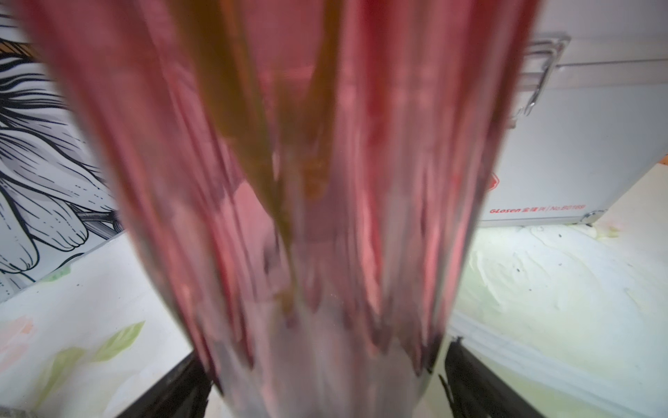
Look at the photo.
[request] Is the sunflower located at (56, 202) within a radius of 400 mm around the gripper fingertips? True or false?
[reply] True.
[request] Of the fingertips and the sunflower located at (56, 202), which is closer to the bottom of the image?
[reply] The fingertips.
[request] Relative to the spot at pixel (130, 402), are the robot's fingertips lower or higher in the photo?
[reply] Higher.
